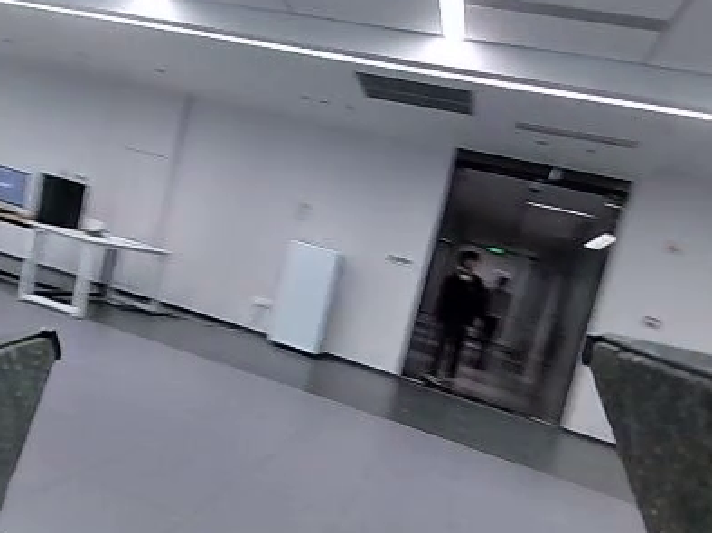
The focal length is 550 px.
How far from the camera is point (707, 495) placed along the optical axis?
2.57 inches

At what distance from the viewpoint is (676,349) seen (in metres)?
0.076

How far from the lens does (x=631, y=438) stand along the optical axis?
0.081 m

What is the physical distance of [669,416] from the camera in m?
0.072

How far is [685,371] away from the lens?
0.231ft

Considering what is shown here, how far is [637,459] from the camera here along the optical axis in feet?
0.261

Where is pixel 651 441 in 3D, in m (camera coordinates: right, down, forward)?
(0.040, 0.024, 0.076)

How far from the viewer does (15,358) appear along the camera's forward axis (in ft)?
0.254

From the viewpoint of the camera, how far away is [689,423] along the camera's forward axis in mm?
69

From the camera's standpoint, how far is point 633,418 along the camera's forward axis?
0.081 metres
